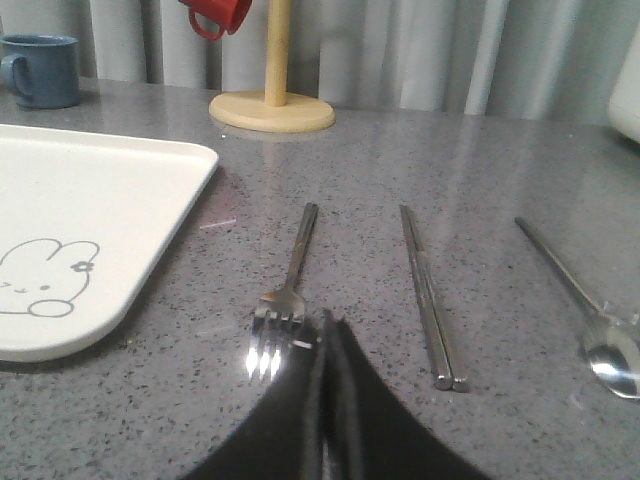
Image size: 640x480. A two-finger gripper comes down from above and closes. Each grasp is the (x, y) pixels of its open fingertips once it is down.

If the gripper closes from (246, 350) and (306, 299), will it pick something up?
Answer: No

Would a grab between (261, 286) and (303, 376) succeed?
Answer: No

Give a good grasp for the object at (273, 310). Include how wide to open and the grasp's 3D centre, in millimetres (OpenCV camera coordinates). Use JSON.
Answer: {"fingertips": [[231, 319], [326, 325]], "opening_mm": 47, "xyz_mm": [-18, 46, 242]}

